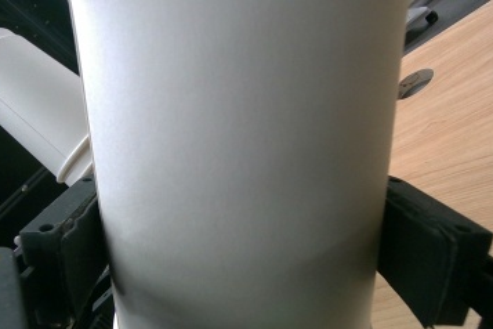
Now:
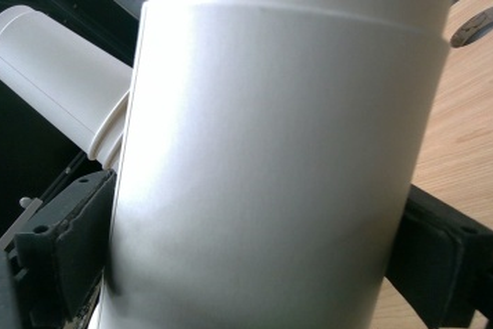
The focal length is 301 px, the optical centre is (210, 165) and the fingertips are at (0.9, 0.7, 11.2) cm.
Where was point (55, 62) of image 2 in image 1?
[31, 86]
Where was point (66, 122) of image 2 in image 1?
[38, 144]
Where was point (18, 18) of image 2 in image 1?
out of view
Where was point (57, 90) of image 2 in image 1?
[30, 112]
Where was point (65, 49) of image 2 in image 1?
[41, 73]
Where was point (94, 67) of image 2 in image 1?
[69, 92]
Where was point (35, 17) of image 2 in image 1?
[13, 40]
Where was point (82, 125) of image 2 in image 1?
[53, 147]
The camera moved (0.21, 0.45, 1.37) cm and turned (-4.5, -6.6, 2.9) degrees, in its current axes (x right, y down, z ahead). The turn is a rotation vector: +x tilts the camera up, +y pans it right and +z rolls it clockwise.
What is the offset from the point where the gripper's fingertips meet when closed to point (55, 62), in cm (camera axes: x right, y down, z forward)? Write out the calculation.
Match in image 1: (31, 86)
Lens distortion: small, but the parallax is too slight for a reliable depth
Estimated depth ≈ 22.2 cm
Right of the camera = (x − centre x) × depth / focal length = (55 − 210) × 22.2 / 301 = -11.4 cm
Down from the camera = (y − centre y) × depth / focal length = (62 − 165) × 22.2 / 301 = -7.6 cm
From the fingertips = (right, down, depth) − fingertips = (-11.4, -7.6, 22.2) − (0.9, 0.7, 11.2) = (-12.3, -8.3, 11.0) cm
Between the fingers? no
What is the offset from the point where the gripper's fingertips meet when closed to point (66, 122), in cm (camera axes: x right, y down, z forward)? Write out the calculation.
Match in image 1: (38, 144)
Lens distortion: small, but the parallax is too slight for a reliable depth
Estimated depth ≈ 23.2 cm
Right of the camera = (x − centre x) × depth / focal length = (66 − 210) × 23.2 / 301 = -11.1 cm
Down from the camera = (y − centre y) × depth / focal length = (122 − 165) × 23.2 / 301 = -3.3 cm
From the fingertips = (right, down, depth) − fingertips = (-11.1, -3.3, 23.2) − (0.9, 0.7, 11.2) = (-12.0, -4.0, 12.0) cm
Between the fingers? no
